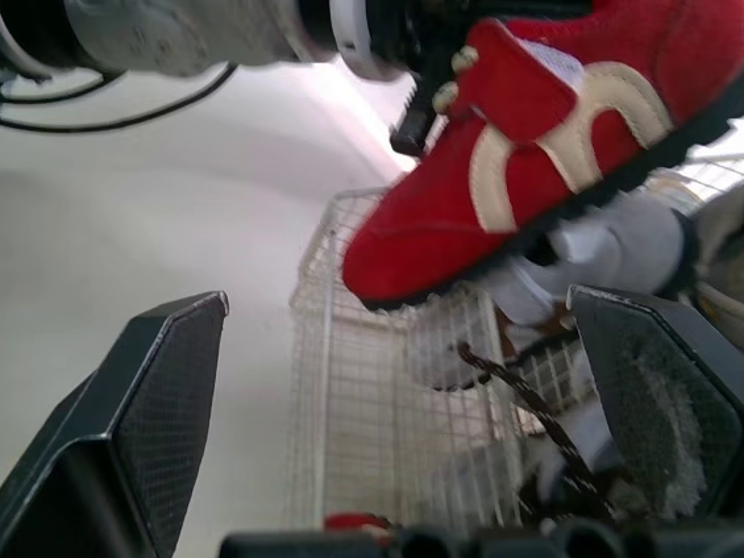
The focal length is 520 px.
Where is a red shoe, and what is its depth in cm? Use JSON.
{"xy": [565, 109], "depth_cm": 13.1}
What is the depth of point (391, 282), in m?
0.195
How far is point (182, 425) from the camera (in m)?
0.078
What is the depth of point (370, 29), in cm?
17.4
